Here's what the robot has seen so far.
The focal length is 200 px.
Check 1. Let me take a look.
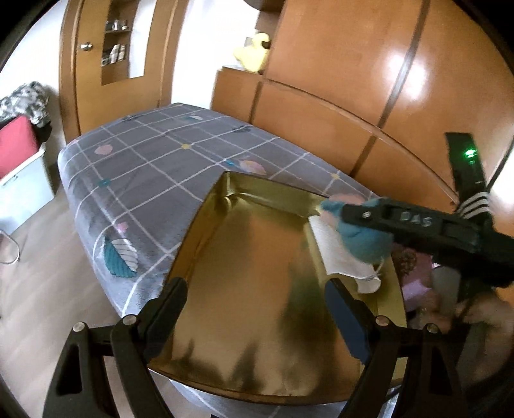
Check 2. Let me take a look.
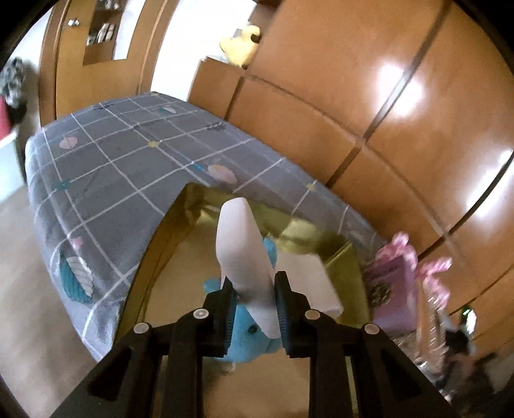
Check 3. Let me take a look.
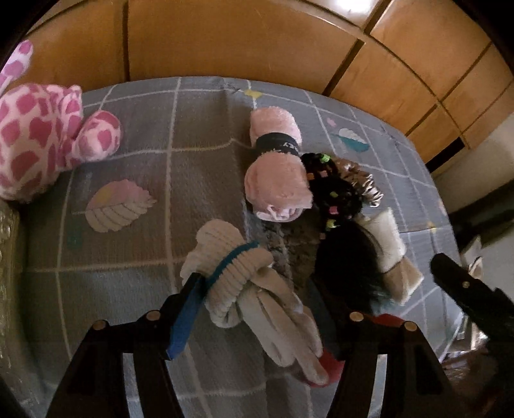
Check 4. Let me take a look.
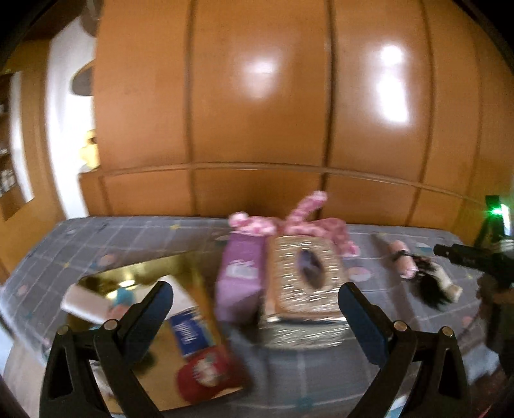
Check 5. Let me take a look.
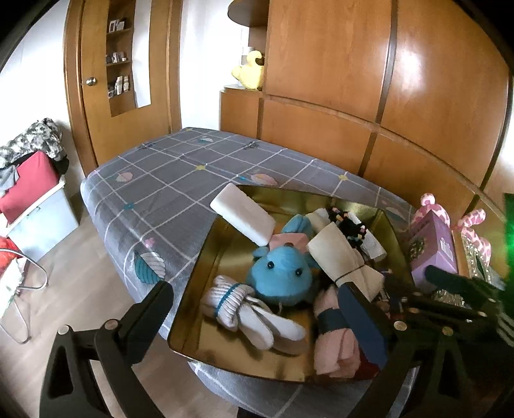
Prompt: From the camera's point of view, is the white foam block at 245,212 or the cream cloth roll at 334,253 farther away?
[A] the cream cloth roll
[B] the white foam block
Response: B

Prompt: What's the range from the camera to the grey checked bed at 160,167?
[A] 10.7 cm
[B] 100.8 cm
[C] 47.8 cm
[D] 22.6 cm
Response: C

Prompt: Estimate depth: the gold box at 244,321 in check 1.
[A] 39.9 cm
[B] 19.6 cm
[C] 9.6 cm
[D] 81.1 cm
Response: B

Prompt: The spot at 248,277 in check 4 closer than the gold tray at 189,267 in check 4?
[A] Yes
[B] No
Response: A

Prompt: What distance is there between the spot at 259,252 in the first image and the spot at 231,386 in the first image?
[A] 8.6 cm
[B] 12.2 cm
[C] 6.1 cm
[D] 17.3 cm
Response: D

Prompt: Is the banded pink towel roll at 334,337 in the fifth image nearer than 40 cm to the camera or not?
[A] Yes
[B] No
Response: A

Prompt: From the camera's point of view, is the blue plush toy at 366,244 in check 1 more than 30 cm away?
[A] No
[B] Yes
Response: A

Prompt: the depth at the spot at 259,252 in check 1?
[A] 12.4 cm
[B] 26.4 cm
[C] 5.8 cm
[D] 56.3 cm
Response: B

